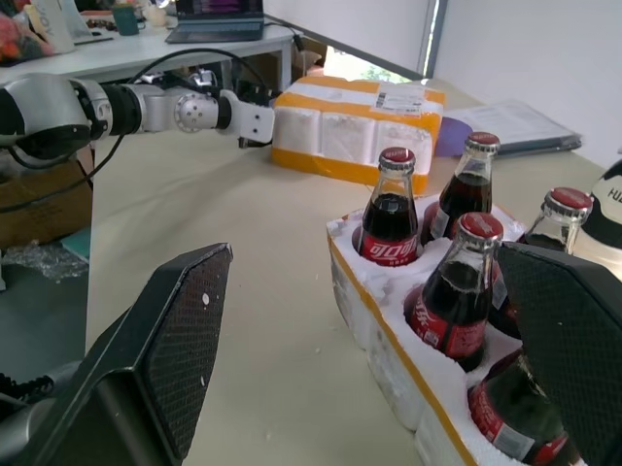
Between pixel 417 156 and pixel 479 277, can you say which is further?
pixel 417 156

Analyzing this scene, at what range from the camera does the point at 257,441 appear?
30.5 centimetres

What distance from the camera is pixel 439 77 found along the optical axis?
38.11 inches

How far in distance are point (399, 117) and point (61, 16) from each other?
1.18 metres

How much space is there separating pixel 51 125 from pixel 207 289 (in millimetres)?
379

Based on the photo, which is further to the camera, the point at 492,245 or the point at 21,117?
the point at 21,117

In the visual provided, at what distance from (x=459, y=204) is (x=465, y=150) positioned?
0.05 metres

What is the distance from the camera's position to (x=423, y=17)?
0.97 metres

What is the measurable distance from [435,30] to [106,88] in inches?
31.95

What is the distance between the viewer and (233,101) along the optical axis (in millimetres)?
546

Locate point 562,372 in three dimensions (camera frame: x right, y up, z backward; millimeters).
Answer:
(50, -27, -74)

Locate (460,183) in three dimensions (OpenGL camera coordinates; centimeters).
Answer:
(13.3, 4.2, -33.2)

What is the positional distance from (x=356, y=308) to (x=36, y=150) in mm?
341

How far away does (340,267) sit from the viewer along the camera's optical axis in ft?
1.11

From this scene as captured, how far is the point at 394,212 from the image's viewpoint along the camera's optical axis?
1.009 ft

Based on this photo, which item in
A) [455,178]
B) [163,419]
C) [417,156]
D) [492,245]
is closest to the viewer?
[163,419]

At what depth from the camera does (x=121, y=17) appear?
1366 millimetres

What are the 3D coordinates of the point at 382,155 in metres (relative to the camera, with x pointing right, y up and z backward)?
(0.058, 0.059, -0.294)

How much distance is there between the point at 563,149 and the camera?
66.6 centimetres

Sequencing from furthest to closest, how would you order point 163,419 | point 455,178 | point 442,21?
point 442,21 > point 455,178 > point 163,419

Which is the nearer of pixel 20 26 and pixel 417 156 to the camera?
pixel 417 156

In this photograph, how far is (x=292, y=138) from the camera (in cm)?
59.2

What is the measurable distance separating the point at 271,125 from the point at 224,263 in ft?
1.65
